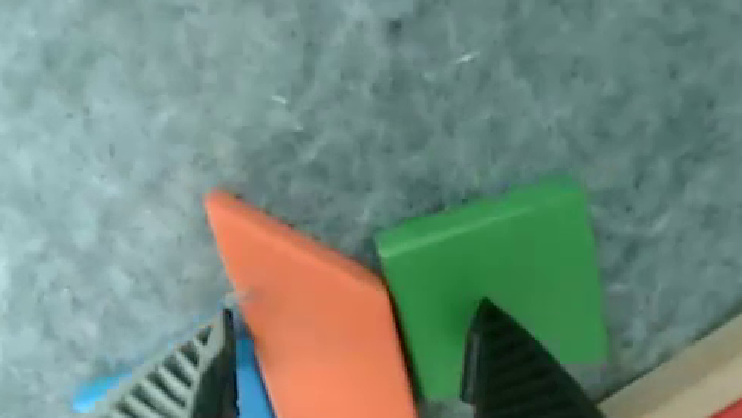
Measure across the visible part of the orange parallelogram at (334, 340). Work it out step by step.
Physical size ≈ 2.2 cm
Endpoints: (259, 366), (394, 320)
Size in pixels = √((394 - 259)² + (366 - 320)²) = 143 px
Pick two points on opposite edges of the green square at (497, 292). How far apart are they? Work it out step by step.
Physical size ≈ 3.0 cm
Endpoints: (401, 321), (597, 263)
Size in pixels = √((597 - 401)² + (321 - 263)²) = 204 px
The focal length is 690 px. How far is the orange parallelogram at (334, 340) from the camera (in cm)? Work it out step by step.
Depth = focal length × physical size / size in pixels = 690 × 2.2 / 143 = 10.6 cm
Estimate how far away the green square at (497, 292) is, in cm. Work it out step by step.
Depth = focal length × physical size / size in pixels = 690 × 3.0 / 204 = 10.1 cm
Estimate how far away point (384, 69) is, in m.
0.10
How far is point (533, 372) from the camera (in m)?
0.09
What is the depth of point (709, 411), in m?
0.12
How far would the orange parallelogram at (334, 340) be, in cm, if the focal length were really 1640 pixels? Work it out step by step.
Depth = focal length × physical size / size in pixels = 1640 × 2.2 / 143 = 25.2 cm
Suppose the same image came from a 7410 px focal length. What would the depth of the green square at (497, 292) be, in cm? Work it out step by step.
Depth = focal length × physical size / size in pixels = 7410 × 3.0 / 204 = 109.0 cm
